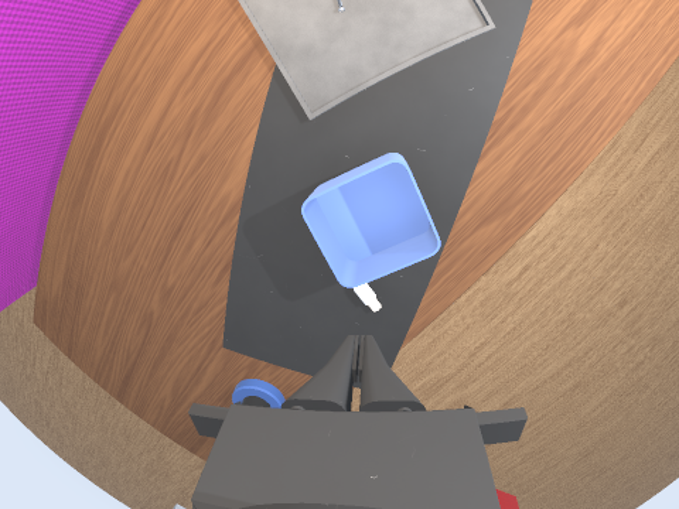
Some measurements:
In this image, which is closer: the spot at (638, 149) or the spot at (241, 232)? The spot at (241, 232).
camera distance: the spot at (664, 28) less than the spot at (102, 361)? Yes.
Depth-wise, the spot at (116, 154) or the spot at (517, 34): which comes first? The spot at (517, 34).
20 centimeters: is the bin near (371, 221) farther than that from the camera? Yes.
How far away from the viewer does the plug near (368, 296) sit? Around 43.9 centimeters.
How much distance separates the camera from the spot at (61, 334)? Around 58.0 centimeters.
